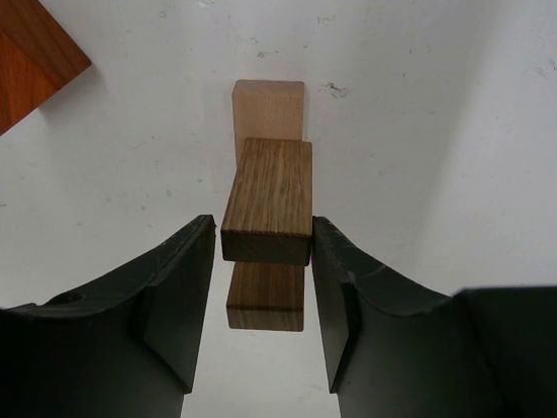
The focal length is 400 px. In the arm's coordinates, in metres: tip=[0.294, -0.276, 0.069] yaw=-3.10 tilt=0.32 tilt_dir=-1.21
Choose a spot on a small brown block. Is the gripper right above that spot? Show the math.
Small brown block: pixel (266, 291)
Spot straight below the gripper: (259, 223)
Gap right in the image ≈ 0.004 m
Gap up in the image ≈ -0.022 m
Image right, in the arm's axes = (cos(yaw), sin(yaw)) = (cos(-3.10), sin(-3.10)) = (-0.999, -0.042)
Image up, in the arm's axes = (-sin(yaw), cos(yaw)) = (0.042, -0.999)
Move = gap right × image right + gap up × image up = 0.004 × (-0.999, -0.042) + (-0.022) × (0.042, -0.999) = (-0.005, 0.022) m
Goal = tip + move = (0.294, -0.276) + (-0.005, 0.022) = (0.289, -0.254) m
Distance to move = √((-0.005)² + 0.022²) = 0.023 m
Lined up (within 0.02 m)? 0.023 ≥ 0.02, so no
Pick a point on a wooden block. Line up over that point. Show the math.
Wooden block: pixel (30, 58)
Spot straight below the gripper: (259, 223)
Gap right in the image ≈ -0.087 m
Gap up in the image ≈ 0.055 m
Image right, in the arm's axes = (cos(yaw), sin(yaw)) = (cos(-3.10), sin(-3.10)) = (-0.999, -0.042)
Image up, in the arm's axes = (-sin(yaw), cos(yaw)) = (0.042, -0.999)
Move = gap right × image right + gap up × image up = -0.087 × (-0.999, -0.042) + 0.055 × (0.042, -0.999) = (0.089, -0.051) m
Goal = tip + move = (0.294, -0.276) + (0.089, -0.051) = (0.383, -0.327) m
Distance to move = √(0.089² + (-0.051)²) = 0.103 m
Lined up before the move (within 0.02 m)? 0.103 ≥ 0.02, so no
